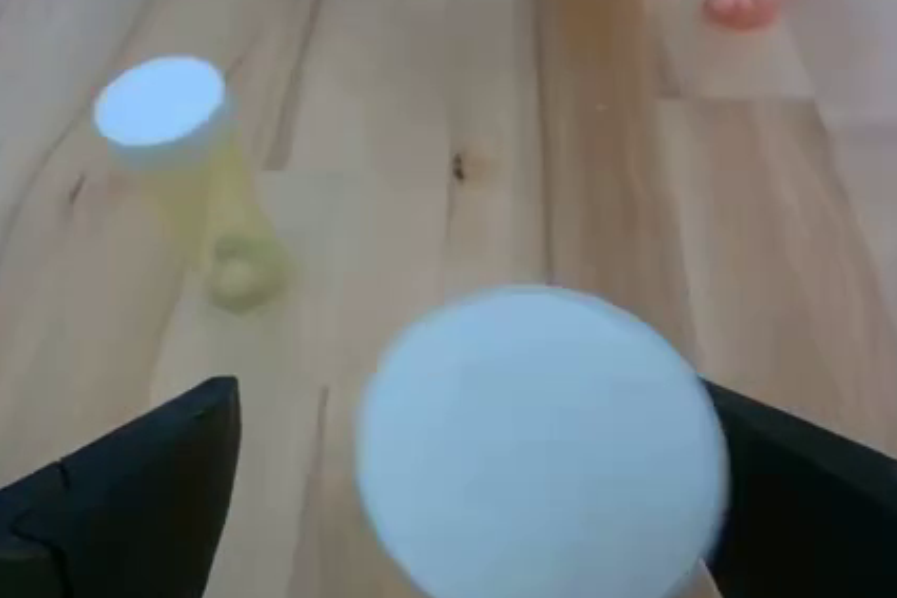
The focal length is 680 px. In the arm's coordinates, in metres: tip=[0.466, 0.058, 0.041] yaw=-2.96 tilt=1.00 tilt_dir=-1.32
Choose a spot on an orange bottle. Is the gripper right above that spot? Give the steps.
Orange bottle: pixel (540, 460)
Going straight down, the gripper lands at: (446, 405)
Offset right in the picture ≈ 0.011 m
Offset up in the picture ≈ -0.019 m
Picture right, in the arm's axes = (cos(yaw), sin(yaw)) = (cos(-2.96), sin(-2.96)) = (-0.984, -0.181)
Picture up, in the arm's axes = (-sin(yaw), cos(yaw)) = (0.181, -0.984)
Move = offset right × picture right + offset up × picture up = 0.011 × (-0.984, -0.181) + (-0.019) × (0.181, -0.984) = (-0.014, 0.017) m
Target = tip + move = (0.466, 0.058) + (-0.014, 0.017) = (0.452, 0.075) m
Length of the move = √((-0.014)² + 0.017²) = 0.022 m
Lined up (within 0.02 m)? 0.022 ≥ 0.02, so no
